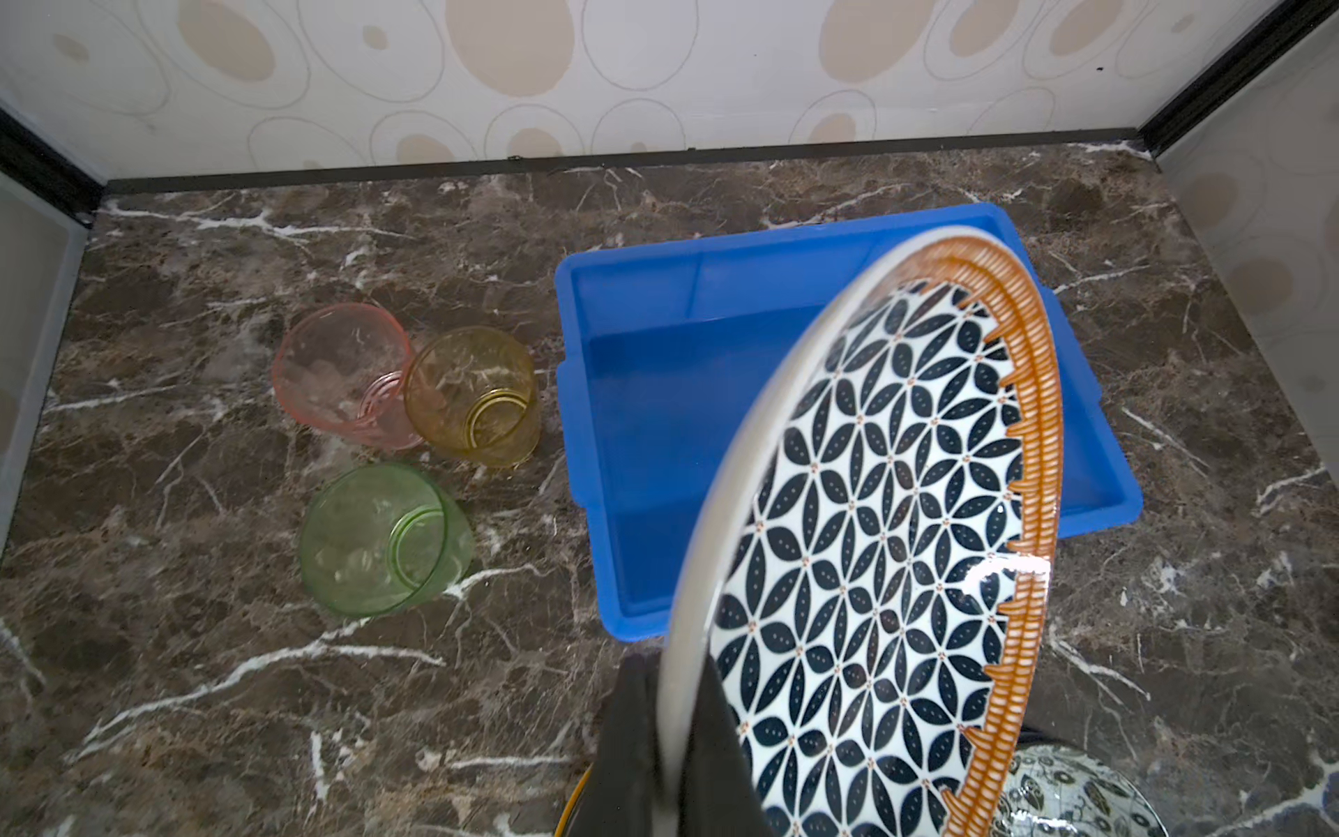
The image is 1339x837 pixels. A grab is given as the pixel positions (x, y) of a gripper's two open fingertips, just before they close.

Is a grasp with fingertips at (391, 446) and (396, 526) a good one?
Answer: Yes

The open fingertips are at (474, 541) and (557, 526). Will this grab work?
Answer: No

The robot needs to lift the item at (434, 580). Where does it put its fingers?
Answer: [[336, 621], [479, 548]]

